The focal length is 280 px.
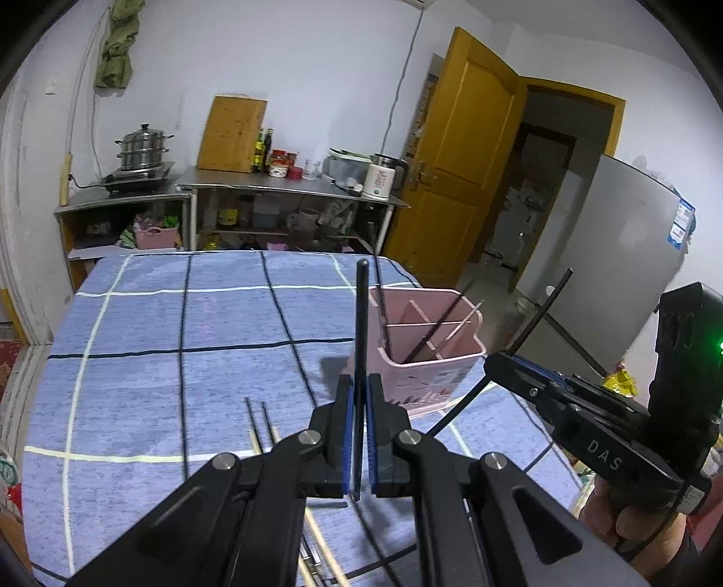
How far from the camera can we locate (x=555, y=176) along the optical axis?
2.35 meters

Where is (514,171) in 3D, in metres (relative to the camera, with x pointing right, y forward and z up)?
(2.007, 2.827, 1.778)

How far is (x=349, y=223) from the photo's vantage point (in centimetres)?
170.4

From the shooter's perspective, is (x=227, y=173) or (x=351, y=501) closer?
(x=351, y=501)

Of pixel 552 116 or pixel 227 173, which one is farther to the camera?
pixel 552 116

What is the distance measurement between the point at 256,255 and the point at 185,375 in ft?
1.13

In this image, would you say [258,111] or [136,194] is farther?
[258,111]

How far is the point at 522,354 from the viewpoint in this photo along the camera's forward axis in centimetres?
112.2

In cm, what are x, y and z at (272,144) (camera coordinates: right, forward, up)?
(-48.8, 133.4, 94.9)

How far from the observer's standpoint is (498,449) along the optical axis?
323 mm

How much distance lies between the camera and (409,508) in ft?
0.78

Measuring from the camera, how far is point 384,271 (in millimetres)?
672

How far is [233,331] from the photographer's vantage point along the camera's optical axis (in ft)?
1.26

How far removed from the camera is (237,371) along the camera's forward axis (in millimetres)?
330

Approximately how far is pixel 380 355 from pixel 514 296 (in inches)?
120.88

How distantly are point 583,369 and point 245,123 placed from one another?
6.525 feet

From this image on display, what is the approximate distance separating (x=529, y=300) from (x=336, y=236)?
7.582 ft

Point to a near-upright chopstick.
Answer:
(361, 334)
